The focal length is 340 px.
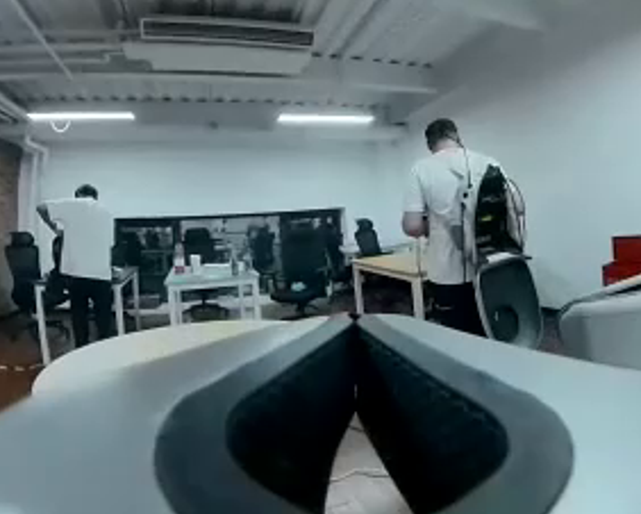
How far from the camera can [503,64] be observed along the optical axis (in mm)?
2771

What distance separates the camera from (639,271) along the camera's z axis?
1993 millimetres

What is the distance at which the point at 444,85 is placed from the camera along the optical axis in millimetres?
3676

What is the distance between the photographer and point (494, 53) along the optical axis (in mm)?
2822

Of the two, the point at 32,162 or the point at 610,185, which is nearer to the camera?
the point at 610,185

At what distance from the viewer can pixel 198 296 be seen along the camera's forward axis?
4991mm

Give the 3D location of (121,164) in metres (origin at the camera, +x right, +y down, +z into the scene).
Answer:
(-2.823, -1.144, 4.394)

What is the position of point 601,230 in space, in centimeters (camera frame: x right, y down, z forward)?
(229.8, -7.1, 234.6)

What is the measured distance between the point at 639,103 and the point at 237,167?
475.3 cm

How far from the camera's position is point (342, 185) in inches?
209.79

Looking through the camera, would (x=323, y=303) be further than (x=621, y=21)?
Yes

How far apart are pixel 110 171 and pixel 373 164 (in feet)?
13.169

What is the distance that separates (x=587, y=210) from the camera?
7.959ft

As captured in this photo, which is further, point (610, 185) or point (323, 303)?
point (323, 303)

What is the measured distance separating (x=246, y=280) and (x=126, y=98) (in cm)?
323.1

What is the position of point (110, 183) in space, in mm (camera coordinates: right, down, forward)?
(-2967, -879, 4404)

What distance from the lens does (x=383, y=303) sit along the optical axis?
443.4cm

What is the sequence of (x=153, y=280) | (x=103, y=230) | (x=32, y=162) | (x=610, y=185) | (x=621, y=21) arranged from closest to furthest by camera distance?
(x=621, y=21)
(x=610, y=185)
(x=103, y=230)
(x=32, y=162)
(x=153, y=280)

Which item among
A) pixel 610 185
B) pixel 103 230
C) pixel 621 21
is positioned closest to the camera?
pixel 621 21

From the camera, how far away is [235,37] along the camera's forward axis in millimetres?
2264

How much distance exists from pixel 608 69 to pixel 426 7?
1.676 meters

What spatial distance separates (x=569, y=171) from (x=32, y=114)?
209.87 inches

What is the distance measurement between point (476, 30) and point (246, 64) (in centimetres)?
243.2
